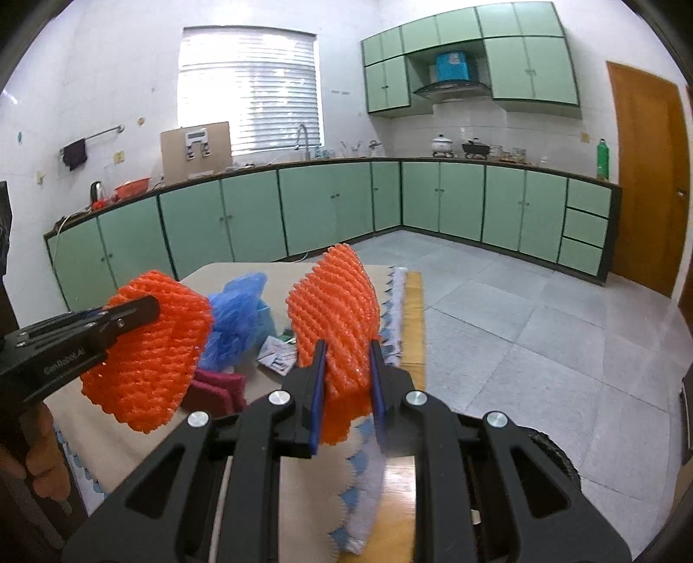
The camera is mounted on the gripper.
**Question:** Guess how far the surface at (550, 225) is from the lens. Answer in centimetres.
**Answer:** about 154.7 cm

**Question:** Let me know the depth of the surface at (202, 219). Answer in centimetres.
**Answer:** about 151.5 cm

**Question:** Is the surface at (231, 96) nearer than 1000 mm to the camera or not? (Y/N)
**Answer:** N

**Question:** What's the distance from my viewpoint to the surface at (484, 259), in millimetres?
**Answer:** about 1897 mm

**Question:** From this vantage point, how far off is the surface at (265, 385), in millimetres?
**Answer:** about 275 mm

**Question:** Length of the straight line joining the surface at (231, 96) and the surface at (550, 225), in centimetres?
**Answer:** about 282.0 cm

